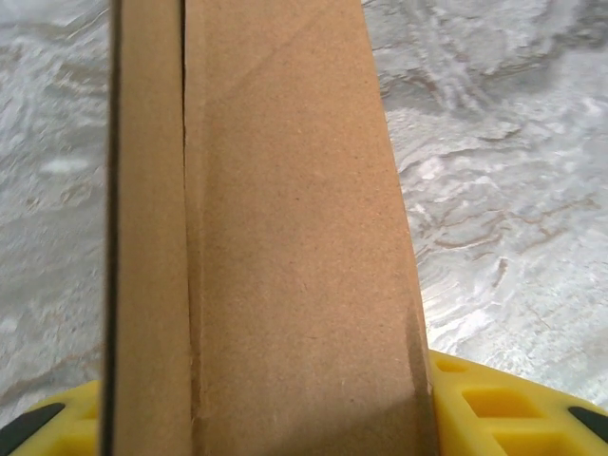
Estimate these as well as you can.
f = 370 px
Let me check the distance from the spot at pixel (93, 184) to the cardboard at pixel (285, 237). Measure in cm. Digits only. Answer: 24.4
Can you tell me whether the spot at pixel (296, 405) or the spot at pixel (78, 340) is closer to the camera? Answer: spot at pixel (296, 405)
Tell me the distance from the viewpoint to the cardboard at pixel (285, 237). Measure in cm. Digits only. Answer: 7.6
